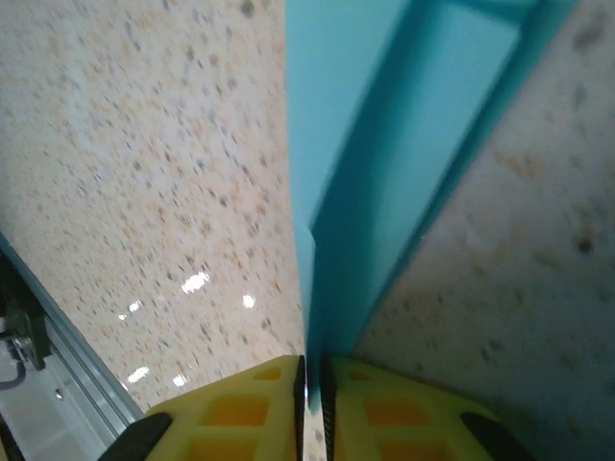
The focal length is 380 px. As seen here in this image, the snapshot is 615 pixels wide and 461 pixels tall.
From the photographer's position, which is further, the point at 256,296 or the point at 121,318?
the point at 121,318

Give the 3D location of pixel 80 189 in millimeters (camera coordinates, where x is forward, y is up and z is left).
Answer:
(168, 20, 103)

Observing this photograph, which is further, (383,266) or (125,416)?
(125,416)

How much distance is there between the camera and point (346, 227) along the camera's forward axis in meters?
0.076

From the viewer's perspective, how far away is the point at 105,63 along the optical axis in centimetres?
12.4

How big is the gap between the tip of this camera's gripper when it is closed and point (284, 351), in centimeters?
1.3

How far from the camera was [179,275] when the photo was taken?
5.11 inches

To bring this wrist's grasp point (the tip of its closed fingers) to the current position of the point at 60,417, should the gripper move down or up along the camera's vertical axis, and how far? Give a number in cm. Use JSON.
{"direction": "down", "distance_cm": 13.4}

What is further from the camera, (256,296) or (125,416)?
(125,416)

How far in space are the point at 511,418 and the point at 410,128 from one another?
2.13 inches

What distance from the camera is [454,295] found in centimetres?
6.7

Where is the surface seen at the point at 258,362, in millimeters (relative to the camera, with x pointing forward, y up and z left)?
(113, -38, 15)

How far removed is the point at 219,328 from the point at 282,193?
2.27 inches

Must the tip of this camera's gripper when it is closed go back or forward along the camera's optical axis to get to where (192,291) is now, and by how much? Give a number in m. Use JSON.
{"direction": "forward", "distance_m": 0.034}

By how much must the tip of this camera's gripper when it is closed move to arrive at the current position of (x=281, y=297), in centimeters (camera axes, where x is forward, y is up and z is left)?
(0.5, 1.8, 0.9)

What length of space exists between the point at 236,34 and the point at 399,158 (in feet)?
0.159

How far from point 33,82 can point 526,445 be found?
0.727ft

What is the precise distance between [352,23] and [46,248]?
23.8cm

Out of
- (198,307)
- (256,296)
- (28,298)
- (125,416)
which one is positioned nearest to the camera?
(256,296)

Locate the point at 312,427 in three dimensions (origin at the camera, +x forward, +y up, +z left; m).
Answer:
(0.104, -0.054, -0.001)

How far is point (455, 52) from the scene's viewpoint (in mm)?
55

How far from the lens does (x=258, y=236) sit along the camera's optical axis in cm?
9.7

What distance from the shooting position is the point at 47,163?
0.187 m

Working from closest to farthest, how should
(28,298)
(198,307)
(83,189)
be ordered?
(198,307) → (83,189) → (28,298)

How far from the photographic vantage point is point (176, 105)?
105 mm

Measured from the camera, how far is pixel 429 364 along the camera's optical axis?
75 millimetres

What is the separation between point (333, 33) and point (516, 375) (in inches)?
2.67
